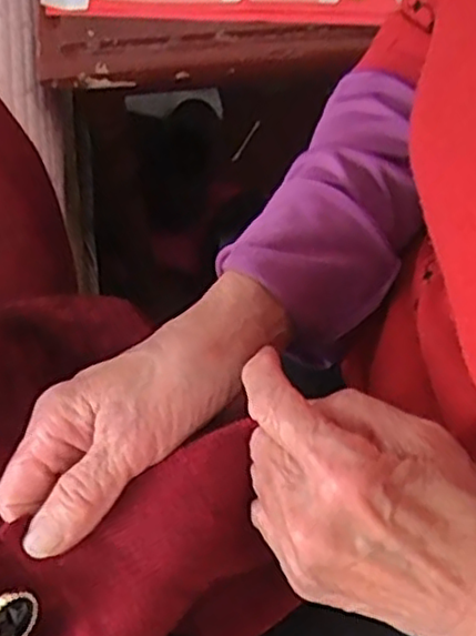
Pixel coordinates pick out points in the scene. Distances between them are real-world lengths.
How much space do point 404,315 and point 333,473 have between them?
11.7 centimetres

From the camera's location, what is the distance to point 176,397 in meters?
0.277

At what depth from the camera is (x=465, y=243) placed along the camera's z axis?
25.5 cm

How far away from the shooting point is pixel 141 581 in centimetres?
28.2

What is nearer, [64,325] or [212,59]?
[64,325]

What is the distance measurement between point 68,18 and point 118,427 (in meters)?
0.357

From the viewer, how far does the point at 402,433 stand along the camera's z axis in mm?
252

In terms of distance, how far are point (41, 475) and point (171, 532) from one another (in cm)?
5.6

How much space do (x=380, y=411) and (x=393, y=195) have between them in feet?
0.395

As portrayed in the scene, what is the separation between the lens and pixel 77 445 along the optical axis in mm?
287

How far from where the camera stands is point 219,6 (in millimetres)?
528

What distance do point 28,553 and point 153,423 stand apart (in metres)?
0.071

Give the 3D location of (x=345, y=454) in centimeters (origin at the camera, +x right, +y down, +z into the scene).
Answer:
(3.4, 4.4, 23.4)

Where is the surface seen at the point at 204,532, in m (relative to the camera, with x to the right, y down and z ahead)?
(-0.013, 0.085, 0.289)

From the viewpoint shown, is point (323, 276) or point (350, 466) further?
point (323, 276)

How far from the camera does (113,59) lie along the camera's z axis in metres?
0.509

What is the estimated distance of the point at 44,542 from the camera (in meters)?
0.280

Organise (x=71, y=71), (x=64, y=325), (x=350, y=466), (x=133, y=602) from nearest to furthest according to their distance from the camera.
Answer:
1. (x=350, y=466)
2. (x=133, y=602)
3. (x=64, y=325)
4. (x=71, y=71)

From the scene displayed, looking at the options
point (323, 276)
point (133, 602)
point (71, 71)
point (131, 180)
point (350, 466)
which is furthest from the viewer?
point (131, 180)

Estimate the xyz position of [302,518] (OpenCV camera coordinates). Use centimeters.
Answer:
(2.1, 6.6, 24.0)

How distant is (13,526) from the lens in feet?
0.929

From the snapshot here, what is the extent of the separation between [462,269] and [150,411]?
125 millimetres

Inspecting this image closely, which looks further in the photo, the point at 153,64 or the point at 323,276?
the point at 153,64
